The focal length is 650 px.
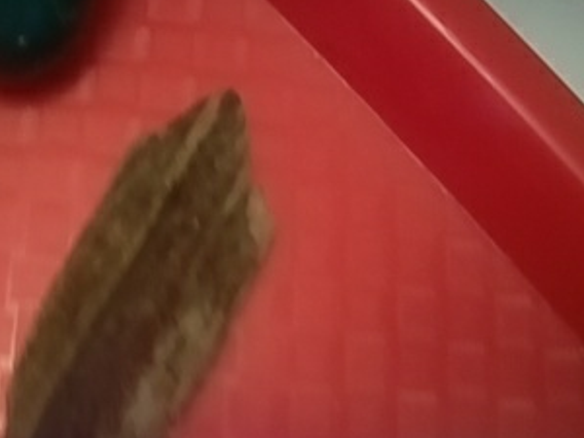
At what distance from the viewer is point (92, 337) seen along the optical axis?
0.071m

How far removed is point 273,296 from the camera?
0.325 ft

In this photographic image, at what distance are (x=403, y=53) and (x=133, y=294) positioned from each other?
0.058 metres

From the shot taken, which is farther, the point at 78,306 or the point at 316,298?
the point at 316,298

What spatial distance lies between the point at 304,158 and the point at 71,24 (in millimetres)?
42

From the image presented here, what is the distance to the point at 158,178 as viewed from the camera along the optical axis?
0.084m

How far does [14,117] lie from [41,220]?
18 millimetres

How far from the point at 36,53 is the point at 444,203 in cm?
6.8

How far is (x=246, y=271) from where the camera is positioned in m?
0.093

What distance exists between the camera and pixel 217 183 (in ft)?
0.295

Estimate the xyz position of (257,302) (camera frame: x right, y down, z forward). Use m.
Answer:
(-0.005, 0.012, 0.098)

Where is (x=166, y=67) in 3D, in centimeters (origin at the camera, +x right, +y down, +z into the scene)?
(-2.0, -2.5, 10.7)

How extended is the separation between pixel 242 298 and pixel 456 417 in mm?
37

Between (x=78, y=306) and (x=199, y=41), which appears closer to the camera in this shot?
(x=78, y=306)

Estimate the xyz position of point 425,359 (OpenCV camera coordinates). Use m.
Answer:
(0.021, 0.021, 0.103)

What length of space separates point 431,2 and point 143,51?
4.4cm

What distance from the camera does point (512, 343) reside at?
108 mm

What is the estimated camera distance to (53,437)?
0.066 meters

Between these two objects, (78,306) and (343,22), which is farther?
(343,22)

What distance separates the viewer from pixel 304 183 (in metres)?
0.107

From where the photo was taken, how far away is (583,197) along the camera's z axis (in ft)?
0.330
